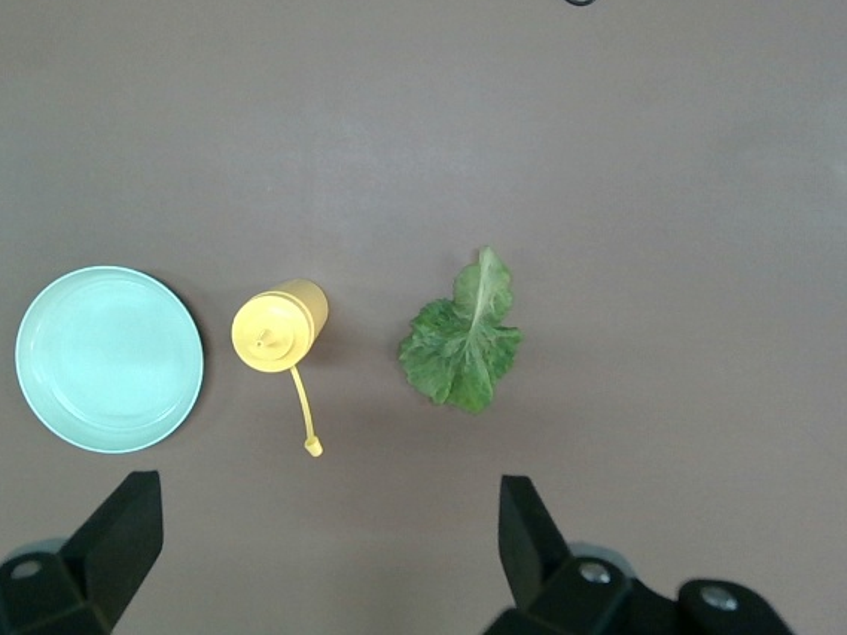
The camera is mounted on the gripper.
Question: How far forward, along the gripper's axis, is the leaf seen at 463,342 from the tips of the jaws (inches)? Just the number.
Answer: 16.7

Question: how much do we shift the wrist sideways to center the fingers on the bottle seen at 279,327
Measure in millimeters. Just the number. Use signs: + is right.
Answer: -60

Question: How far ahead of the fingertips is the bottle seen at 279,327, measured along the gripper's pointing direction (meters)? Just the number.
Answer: 0.282

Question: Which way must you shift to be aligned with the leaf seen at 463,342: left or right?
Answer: right

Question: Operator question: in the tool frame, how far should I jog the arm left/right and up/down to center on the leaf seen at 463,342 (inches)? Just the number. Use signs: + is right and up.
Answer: 4.2, -2.1

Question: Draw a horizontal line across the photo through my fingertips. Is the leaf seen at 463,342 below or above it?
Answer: above

